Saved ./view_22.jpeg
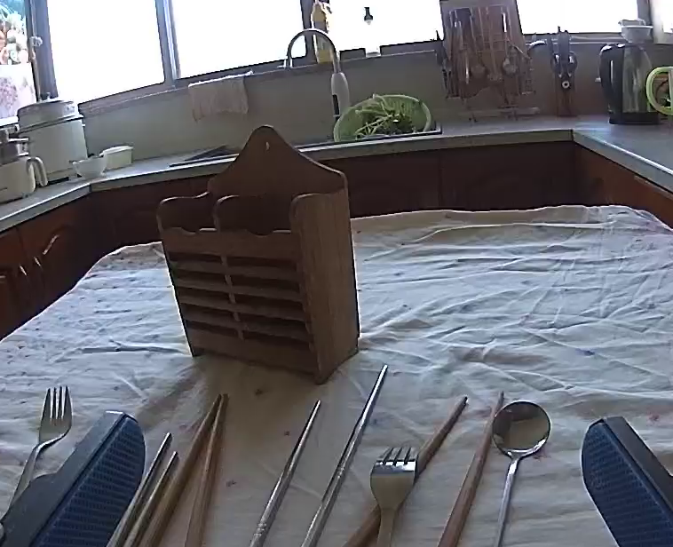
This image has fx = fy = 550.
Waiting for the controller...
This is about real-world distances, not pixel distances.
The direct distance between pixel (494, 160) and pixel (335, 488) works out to 1.234 metres.
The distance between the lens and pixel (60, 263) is 1.471 metres.
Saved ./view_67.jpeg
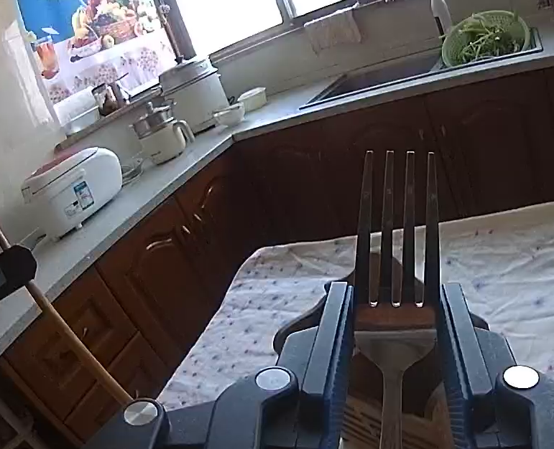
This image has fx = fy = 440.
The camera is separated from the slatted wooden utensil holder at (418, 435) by 0.249 metres.
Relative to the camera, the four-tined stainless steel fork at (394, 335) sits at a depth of 0.112 metres.
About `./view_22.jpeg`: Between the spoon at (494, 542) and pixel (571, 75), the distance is 1.703 metres.
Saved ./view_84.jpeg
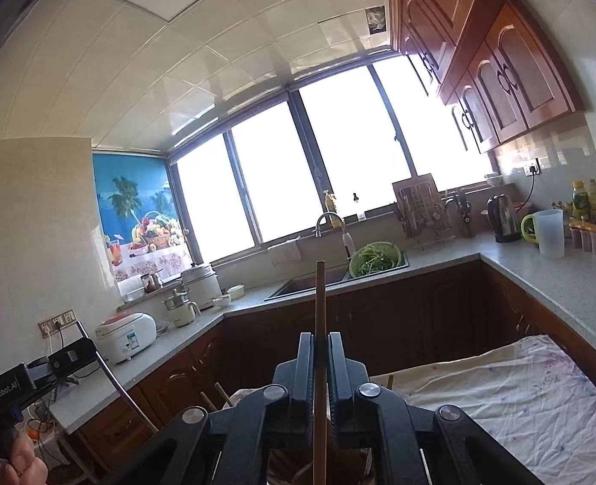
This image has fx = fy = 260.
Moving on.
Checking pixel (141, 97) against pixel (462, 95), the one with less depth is pixel (462, 95).
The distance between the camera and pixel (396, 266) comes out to 1.327 metres.
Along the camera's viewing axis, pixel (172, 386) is 1.004 metres out.
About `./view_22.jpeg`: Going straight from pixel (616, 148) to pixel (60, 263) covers 1.474 metres.
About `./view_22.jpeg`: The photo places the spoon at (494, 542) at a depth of 0.235 metres.
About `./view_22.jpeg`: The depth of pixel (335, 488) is 0.294 metres.
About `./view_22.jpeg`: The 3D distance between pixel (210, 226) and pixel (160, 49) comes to 2.060 metres.
